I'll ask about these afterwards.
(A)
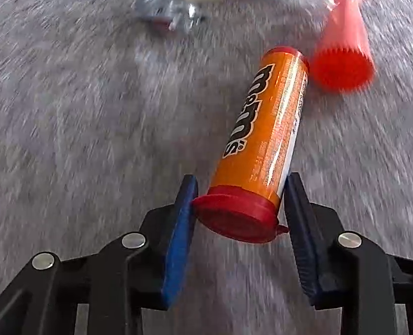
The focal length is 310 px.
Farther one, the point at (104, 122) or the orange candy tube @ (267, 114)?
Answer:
point at (104, 122)
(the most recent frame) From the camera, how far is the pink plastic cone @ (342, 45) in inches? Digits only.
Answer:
5.4
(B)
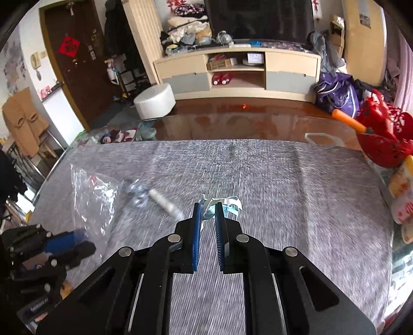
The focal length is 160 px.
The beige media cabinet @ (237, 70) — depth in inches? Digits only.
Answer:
45.6
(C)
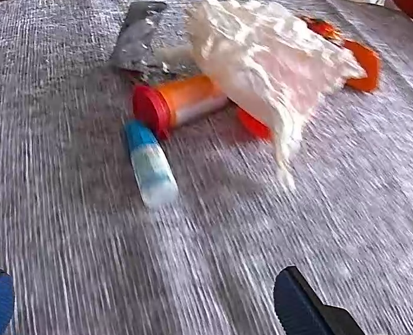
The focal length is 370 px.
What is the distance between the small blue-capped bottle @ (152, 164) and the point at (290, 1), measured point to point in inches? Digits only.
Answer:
13.2
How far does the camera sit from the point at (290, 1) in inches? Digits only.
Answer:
16.5
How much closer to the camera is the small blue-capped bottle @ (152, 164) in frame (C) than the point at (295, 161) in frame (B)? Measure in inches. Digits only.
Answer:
3.0
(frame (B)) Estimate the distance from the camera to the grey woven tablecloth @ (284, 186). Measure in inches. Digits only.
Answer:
9.5
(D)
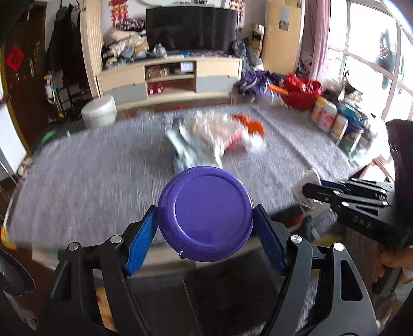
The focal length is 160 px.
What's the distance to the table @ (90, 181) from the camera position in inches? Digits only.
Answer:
10.6
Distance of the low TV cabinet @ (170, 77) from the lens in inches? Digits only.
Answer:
55.0
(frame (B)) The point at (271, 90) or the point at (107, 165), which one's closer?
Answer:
point at (107, 165)
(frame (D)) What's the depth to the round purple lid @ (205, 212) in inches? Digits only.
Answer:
4.1
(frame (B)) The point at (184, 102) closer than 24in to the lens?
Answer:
No.
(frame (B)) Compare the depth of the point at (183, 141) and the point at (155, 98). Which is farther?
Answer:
point at (155, 98)
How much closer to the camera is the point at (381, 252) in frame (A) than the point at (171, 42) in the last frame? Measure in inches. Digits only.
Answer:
51.1
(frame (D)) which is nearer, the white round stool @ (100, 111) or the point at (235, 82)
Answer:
white round stool @ (100, 111)
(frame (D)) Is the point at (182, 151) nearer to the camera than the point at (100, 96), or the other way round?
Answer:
point at (182, 151)
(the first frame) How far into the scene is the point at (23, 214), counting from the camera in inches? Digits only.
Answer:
5.7
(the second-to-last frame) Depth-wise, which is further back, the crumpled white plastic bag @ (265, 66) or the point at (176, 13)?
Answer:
point at (176, 13)
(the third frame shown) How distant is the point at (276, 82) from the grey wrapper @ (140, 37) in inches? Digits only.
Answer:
3.8
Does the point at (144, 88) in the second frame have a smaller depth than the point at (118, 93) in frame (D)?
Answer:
No.
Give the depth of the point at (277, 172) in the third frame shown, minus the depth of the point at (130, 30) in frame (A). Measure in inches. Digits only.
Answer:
1.4
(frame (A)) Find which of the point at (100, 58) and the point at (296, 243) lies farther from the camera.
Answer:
point at (100, 58)
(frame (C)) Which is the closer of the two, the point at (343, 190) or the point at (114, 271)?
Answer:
point at (114, 271)
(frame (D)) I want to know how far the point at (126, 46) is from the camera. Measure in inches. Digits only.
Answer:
45.4
